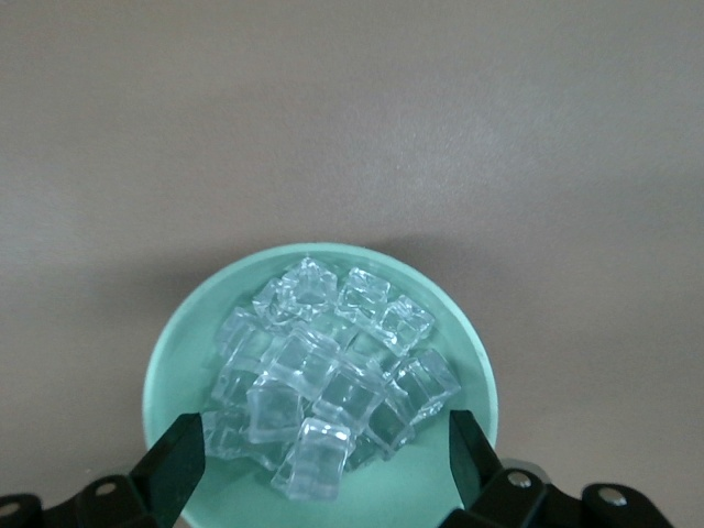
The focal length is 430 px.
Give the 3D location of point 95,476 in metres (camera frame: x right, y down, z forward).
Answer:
(-0.136, 0.110, 0.220)

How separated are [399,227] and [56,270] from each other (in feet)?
0.560

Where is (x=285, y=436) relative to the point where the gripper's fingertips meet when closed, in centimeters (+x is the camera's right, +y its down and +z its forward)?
(-1.9, 1.4, 1.9)

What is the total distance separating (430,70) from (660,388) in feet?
0.632

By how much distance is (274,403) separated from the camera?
0.594 ft

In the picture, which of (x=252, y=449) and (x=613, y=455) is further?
(x=613, y=455)

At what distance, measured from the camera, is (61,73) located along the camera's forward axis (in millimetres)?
199

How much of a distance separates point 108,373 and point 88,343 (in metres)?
0.018

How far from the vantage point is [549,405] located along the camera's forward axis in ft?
0.696

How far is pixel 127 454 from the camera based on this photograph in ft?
0.718

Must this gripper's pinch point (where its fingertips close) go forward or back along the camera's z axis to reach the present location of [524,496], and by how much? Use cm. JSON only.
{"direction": "back", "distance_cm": 6.6}

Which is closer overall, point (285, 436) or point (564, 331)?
point (285, 436)

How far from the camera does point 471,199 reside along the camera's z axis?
20.2 centimetres

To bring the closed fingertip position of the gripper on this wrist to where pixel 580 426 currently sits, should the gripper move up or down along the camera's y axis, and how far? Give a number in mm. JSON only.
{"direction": "down", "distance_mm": 21}

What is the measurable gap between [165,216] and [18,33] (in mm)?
107

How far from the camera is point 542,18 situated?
19.3 cm

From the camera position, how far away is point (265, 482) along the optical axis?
0.606 feet

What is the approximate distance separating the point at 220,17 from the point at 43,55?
86 mm

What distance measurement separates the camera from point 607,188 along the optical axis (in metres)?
0.201

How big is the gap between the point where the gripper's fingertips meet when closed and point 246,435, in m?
0.043

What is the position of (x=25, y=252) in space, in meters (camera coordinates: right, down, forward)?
(-0.163, -0.007, 0.208)

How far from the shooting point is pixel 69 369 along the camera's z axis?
0.704 feet

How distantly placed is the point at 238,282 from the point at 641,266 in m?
0.188

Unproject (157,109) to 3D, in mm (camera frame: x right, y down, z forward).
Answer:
(-93, -74, 200)
